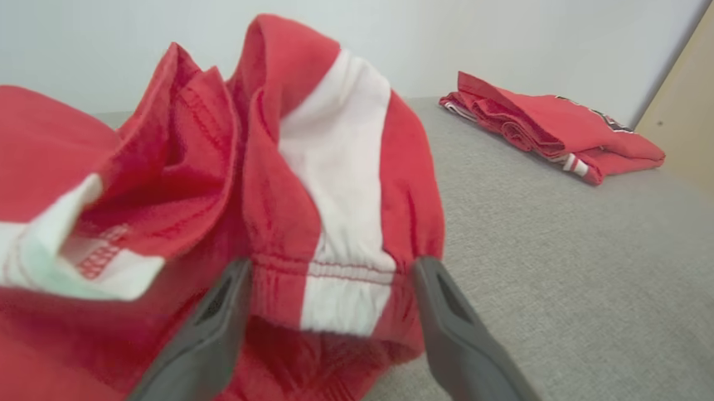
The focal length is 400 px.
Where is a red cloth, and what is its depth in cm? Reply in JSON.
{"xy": [546, 123], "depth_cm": 35.8}
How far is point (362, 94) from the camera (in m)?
0.130
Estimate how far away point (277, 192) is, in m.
0.107
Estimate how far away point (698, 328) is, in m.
0.225
